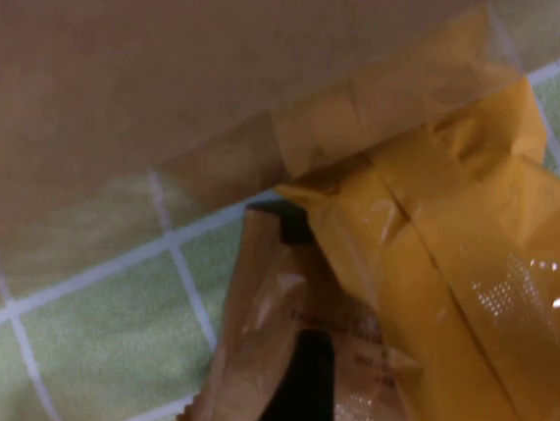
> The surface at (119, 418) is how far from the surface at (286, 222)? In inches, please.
2.7 in.
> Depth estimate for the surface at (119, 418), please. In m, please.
0.154 m.
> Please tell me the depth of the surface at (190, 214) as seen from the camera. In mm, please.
144 mm.
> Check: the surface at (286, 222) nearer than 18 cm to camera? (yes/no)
Yes.
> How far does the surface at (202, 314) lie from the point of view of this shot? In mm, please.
151 mm.
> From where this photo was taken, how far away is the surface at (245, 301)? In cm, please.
13.2 cm.
